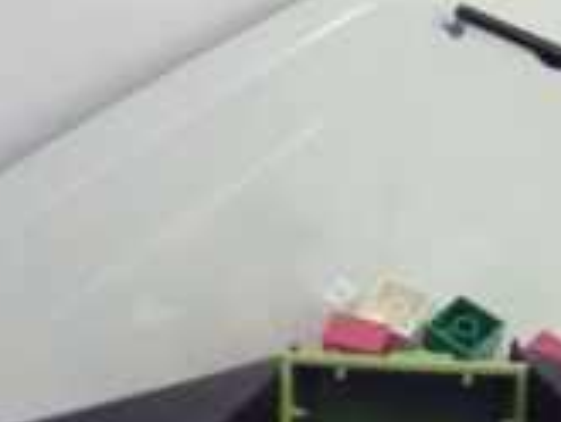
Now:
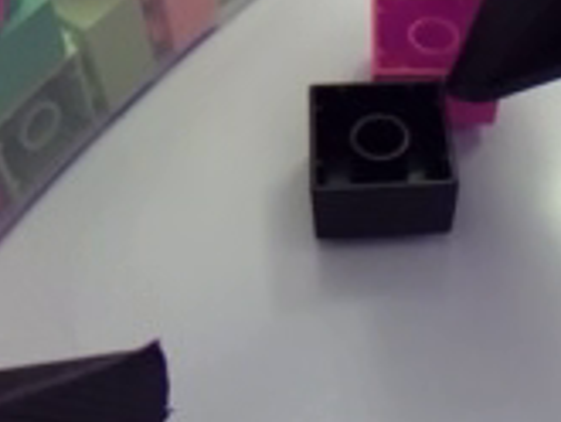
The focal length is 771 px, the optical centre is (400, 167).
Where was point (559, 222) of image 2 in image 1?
out of view
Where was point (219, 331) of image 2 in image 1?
out of view
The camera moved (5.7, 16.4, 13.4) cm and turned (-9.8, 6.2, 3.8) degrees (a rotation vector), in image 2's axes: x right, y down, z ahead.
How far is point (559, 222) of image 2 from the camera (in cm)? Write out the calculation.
Match in image 1: out of view, so can't triangulate
Estimated depth ≈ 18.6 cm
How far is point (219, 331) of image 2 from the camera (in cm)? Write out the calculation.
Match in image 1: out of view, so can't triangulate
Estimated depth ≈ 16.5 cm
